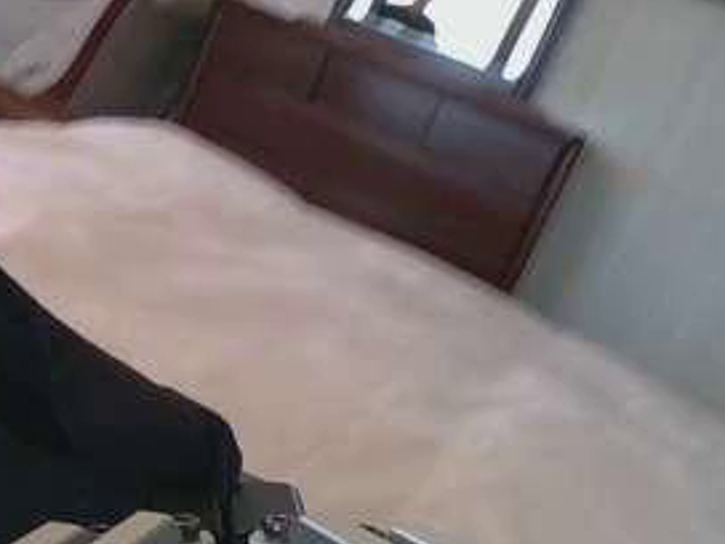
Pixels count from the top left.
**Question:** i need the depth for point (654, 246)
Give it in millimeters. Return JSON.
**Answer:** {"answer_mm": 3398}

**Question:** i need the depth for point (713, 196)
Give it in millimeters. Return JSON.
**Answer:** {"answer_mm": 3348}

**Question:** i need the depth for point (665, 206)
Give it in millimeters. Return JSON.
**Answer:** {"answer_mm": 3382}

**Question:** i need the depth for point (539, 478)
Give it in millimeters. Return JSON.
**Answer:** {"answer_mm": 776}

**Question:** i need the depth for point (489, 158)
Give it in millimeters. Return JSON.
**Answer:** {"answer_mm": 2999}

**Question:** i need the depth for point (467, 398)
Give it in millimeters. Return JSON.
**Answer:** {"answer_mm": 912}

